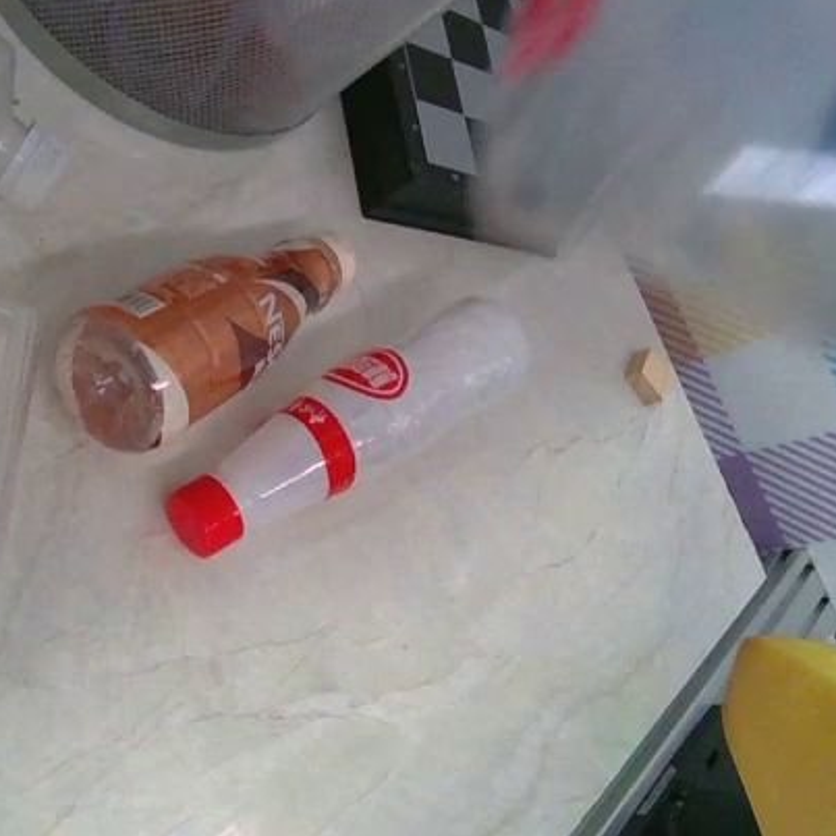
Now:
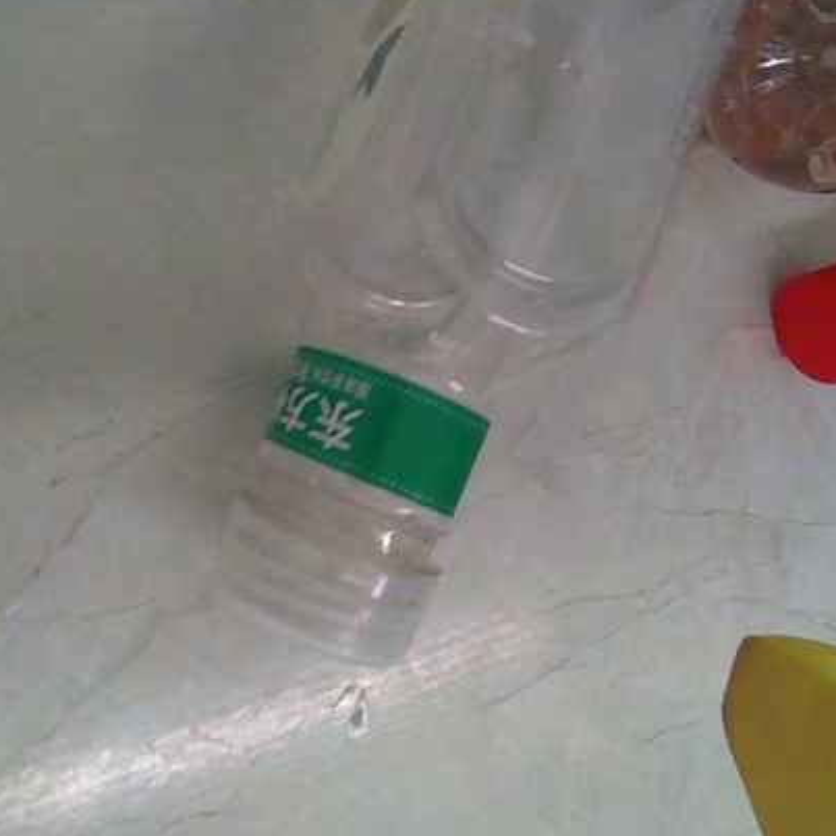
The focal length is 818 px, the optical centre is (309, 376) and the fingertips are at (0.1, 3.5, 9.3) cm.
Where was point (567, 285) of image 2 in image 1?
out of view
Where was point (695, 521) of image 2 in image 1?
[150, 675]
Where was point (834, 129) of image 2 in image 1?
[133, 418]
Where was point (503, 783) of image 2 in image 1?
out of view
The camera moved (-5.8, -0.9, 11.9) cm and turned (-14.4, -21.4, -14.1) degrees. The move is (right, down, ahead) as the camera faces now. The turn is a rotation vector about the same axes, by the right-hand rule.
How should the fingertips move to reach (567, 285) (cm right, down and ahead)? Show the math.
Match in image 1: out of view, so can't triangulate
Depth by eye ≈ 13.7 cm
Right of the camera = (x - centre x) × depth / focal length = (567 - 309) × 13.7 / 818 = 4.3 cm
Down from the camera = (y - centre y) × depth / focal length = (285 - 376) × 13.7 / 818 = -1.5 cm
From the fingertips = (right, down, depth) - fingertips = (4.3, -1.5, 13.7) - (0.1, 3.5, 9.3) = (4.2, -5.0, 4.4) cm
Between the fingers? no
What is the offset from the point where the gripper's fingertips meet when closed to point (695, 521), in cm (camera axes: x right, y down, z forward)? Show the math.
Match in image 1: (150, 675)
Lens distortion: small
With the camera's turn undone = (150, 675) rotated by (14.4, 21.4, 14.1) degrees = (418, 447)
Parallax in x = 418 - 695 = -277 px
Pixels from centre = 418 - 309 = 109 px
Depth = (focal length × move right - pixels from centre × move ahead) / parallax = (818 × (-5.8) - 109 × 11.9) / (-277) = (-4744.4 - 1297.1) / (-277) = -6041.5 / (-277) = 21.8 cm
Right of the camera = (x - centre x) × depth / focal length = (695 - 309) × 21.8 / 818 = 10.3 cm
Down from the camera = (y - centre y) × depth / focal length = (521 - 376) × 21.8 / 818 = 3.9 cm
From the fingertips = (right, down, depth) - fingertips = (10.3, 3.9, 21.8) - (0.1, 3.5, 9.3) = (10.2, 0.4, 12.5) cm
Between the fingers? no
